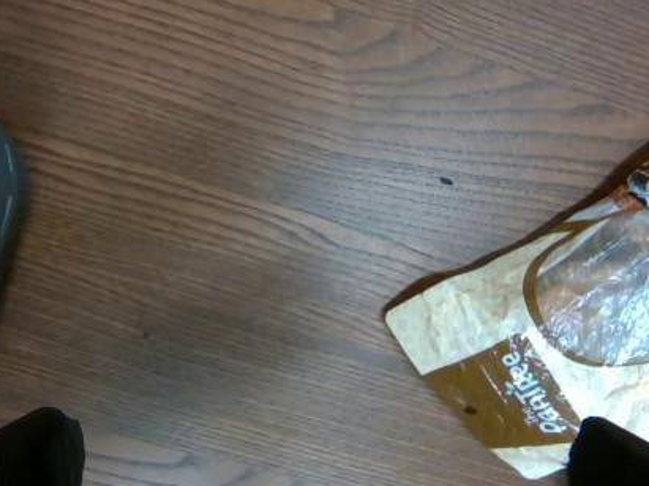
[INFO] depth to the point at (196, 267): 12.1 inches
[INFO] depth to the point at (589, 321): 11.1 inches
[INFO] depth to the point at (626, 33): 13.0 inches
[INFO] depth to the point at (112, 210): 11.9 inches
[INFO] depth to the point at (378, 393): 12.7 inches
